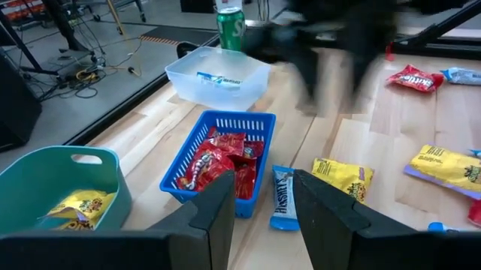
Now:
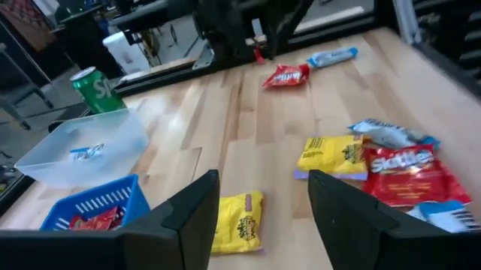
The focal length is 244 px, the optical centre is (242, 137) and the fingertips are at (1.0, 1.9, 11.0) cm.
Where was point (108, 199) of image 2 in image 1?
[242, 125]
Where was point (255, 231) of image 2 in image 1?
[364, 196]
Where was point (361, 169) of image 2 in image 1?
[478, 189]
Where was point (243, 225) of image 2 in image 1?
[354, 188]
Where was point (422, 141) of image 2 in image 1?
out of view
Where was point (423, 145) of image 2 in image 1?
out of view
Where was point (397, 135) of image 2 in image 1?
out of view
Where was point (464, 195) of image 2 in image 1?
out of view
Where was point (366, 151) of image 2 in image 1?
out of view
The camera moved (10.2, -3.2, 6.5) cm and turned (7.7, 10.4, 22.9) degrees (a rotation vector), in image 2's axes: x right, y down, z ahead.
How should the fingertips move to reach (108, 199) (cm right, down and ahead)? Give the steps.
In image 1: (242, 125)
Lens distortion: small
With the camera's turn undone = (242, 125) rotated by (-7.7, -10.4, -22.9) degrees = (200, 167)
Shift in x = 200 - 108 = 92 px
Pixels from centre = 200 - 242 = -42 px
Depth = (focal length * move right - pixels from centre * move ahead) / shift = (244 * 10.2 - (-42) * 6.5) / 92 = (2488.8 - (-273)) / 92 = 2761.8 / 92 = 30.0 cm
Right of the camera ~ -16.6 cm
Down from the camera ~ 7.8 cm
From the fingertips = (right, down, depth) - fingertips = (-16.6, 7.8, 30.0) - (1.0, 1.9, 11.0) = (-17.6, 5.9, 19.0) cm
Between the fingers? no
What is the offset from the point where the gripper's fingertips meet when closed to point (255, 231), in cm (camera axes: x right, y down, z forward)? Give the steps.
In image 1: (364, 196)
Lens distortion: small
With the camera's turn undone = (364, 196) rotated by (-7.7, -10.4, -22.9) degrees = (335, 183)
Shift in x = 335 - 255 = 80 px
Pixels from centre = 335 - 242 = 93 px
Depth = (focal length * move right - pixels from centre * move ahead) / shift = (244 * 10.2 - 93 * 6.5) / 80 = (2488.8 - 604.5) / 80 = 1884.3 / 80 = 23.6 cm
Right of the camera = (x - centre x) * depth / focal length = (255 - 242) * 23.6 / 244 = 1.3 cm
Down from the camera = (y - centre y) * depth / focal length = (231 - 137) * 23.6 / 244 = 9.1 cm
From the fingertips = (right, down, depth) - fingertips = (1.3, 9.1, 23.6) - (1.0, 1.9, 11.0) = (0.3, 7.2, 12.6) cm
Between the fingers? no
